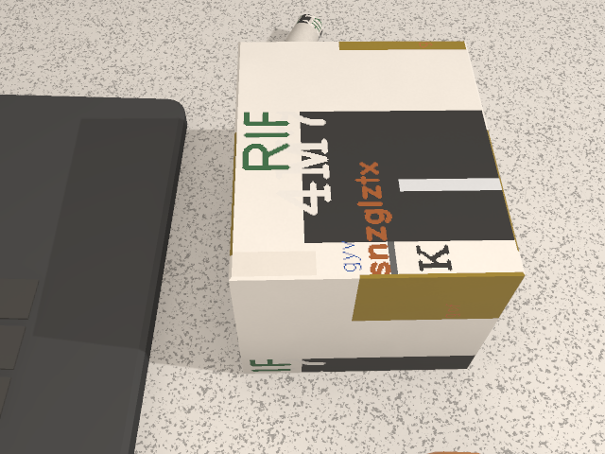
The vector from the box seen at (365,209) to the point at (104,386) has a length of 0.11 m.
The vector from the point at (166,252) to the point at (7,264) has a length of 0.06 m.
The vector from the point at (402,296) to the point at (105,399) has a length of 0.11 m.
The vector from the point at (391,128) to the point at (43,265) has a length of 0.14 m.
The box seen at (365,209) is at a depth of 0.19 m.
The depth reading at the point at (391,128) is 0.21 m.
